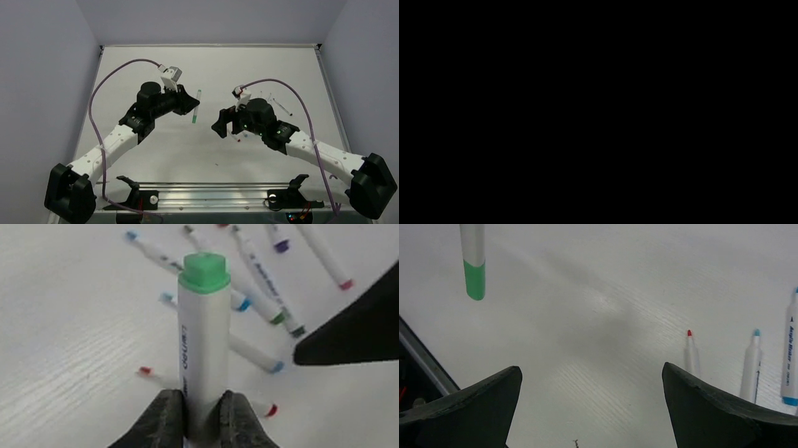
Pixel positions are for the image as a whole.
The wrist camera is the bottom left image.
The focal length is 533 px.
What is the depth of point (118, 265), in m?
0.395
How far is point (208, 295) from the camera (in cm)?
12.6
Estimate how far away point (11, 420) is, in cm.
32.1
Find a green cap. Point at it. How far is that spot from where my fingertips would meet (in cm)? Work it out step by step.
Where the fingertips would meet: at (202, 399), depth ≈ 14.9 cm
Green cap: at (205, 275), depth ≈ 12.6 cm
Forward = object depth - fingertip depth = 12.6 - 14.9 = -2.3 cm
Right of the fingertips ≈ 0.2 cm
Down from the fingertips ≈ -3.2 cm
Distance = √(forward² + right² + down²) = √((-2.3)² + 0.2² + (-3.2)²) = 3.9 cm
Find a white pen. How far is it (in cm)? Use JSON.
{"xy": [200, 361], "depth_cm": 13.3}
